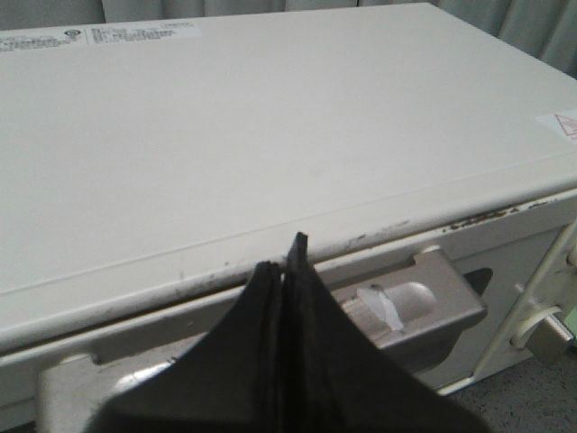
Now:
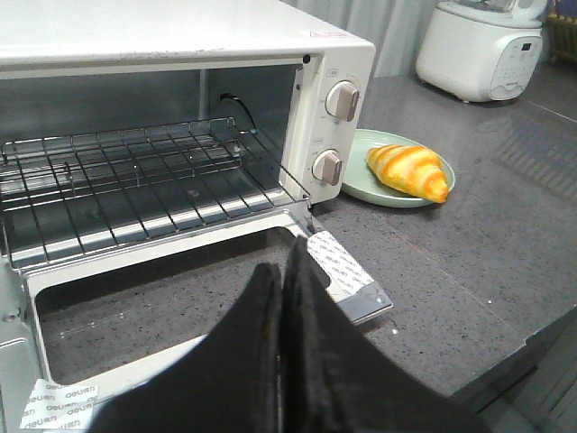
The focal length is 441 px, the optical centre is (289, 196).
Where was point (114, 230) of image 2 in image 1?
out of view
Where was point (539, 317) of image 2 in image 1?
out of view
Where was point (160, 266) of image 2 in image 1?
out of view
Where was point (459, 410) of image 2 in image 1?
on the gripper
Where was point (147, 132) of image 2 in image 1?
hidden
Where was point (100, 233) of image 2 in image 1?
out of view
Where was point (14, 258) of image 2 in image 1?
out of view
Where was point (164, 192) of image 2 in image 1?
hidden
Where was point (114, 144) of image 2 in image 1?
hidden
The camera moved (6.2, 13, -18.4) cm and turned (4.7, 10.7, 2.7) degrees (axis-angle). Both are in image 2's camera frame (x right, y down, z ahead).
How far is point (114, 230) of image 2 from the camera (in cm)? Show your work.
Same point in image 1: out of view, so can't triangulate
Depth ~ 39.0 cm
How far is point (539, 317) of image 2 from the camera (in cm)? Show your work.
Same point in image 1: out of view, so can't triangulate
Depth ~ 43.3 cm
